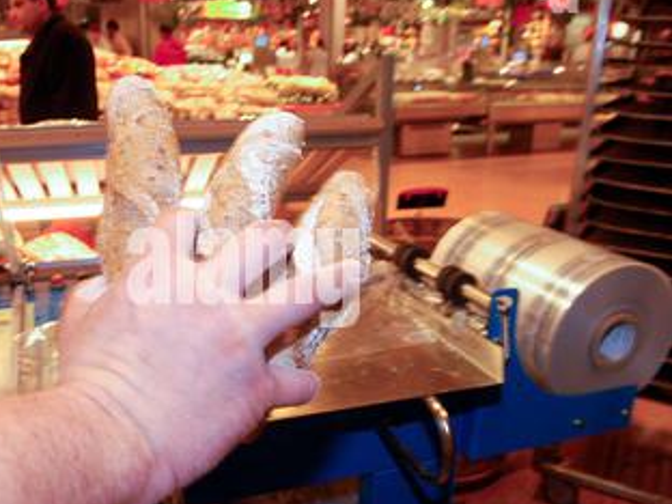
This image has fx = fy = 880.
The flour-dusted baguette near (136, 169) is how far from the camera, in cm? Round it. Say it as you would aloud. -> seventy-four centimetres
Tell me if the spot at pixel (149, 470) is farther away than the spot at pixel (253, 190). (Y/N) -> N
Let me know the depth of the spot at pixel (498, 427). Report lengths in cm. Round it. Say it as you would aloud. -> one hundred seven centimetres
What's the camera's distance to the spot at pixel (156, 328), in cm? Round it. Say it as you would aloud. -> sixty centimetres
